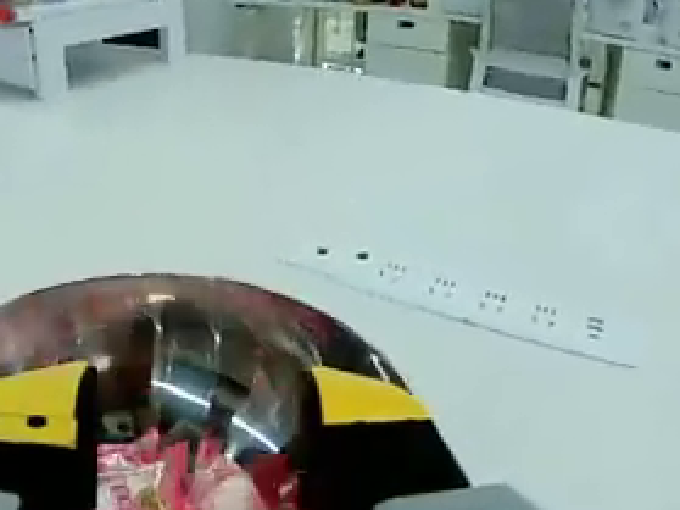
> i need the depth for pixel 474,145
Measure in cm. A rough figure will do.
Around 66 centimetres.
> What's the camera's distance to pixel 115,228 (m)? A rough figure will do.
Around 0.43 metres.
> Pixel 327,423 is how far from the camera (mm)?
Around 95 millimetres.
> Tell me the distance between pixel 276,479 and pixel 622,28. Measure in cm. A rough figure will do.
Around 219 centimetres.
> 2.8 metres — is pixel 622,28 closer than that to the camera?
Yes.
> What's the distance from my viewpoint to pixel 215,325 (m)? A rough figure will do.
Around 0.21 metres.
